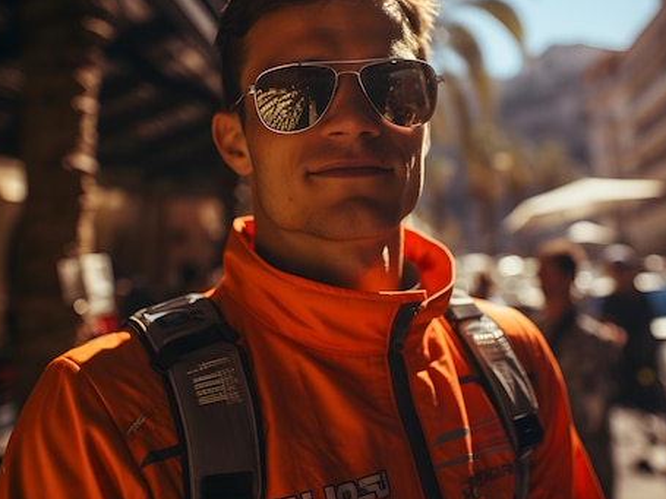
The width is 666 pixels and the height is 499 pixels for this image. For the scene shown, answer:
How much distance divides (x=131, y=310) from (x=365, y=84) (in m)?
7.73

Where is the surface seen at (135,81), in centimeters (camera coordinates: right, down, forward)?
(-254, -217, 861)

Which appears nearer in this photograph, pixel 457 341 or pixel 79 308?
pixel 457 341

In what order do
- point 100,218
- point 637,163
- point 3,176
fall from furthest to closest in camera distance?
point 637,163 → point 100,218 → point 3,176

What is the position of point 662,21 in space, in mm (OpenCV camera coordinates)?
(27177, -18846, 53025)

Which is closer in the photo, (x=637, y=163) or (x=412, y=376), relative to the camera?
(x=412, y=376)

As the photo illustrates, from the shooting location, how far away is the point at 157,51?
303 inches

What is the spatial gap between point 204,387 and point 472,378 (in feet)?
2.29

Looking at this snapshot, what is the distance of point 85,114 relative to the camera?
4.18 metres

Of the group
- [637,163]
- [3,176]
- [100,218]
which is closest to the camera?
[3,176]

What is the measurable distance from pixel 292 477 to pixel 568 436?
0.89 meters

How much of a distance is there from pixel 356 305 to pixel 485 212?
36858 mm

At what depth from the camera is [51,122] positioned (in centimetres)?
406

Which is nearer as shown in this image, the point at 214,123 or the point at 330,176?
the point at 330,176

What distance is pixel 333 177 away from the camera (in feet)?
5.06

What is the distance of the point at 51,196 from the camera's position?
4.04 meters

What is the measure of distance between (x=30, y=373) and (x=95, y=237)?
12636 millimetres

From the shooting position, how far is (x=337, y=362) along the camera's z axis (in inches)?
60.5

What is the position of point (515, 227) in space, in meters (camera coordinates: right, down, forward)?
(4.03, -0.48, 14.40)

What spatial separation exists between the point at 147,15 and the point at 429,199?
32.9 metres

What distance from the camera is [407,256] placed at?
6.70 feet

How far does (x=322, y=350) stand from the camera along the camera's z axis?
1.53 metres

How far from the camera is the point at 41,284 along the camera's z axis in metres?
4.02
